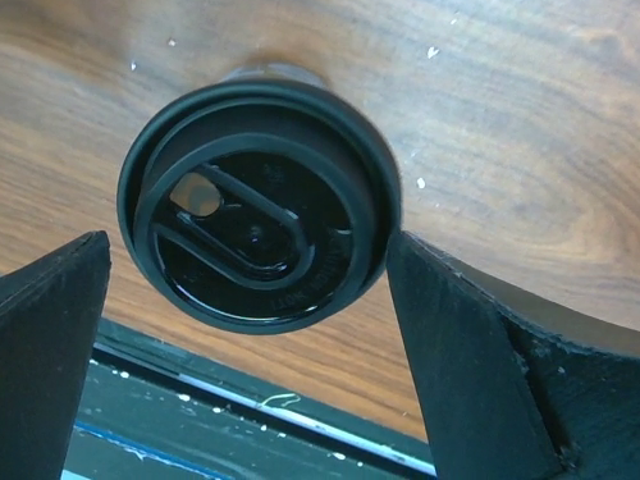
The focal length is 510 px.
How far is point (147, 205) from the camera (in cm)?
14.0
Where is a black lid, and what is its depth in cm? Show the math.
Position in the image: (259, 186)
Edge pixels: (118, 206), (400, 206)
Size in pixels = 400 − 118 = 282 px
True size ≈ 8.5 cm
Distance = focal length × true size ÷ size in pixels = 510 × 8.5 ÷ 282 = 15.4 cm
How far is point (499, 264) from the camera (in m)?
0.27
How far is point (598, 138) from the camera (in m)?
0.23
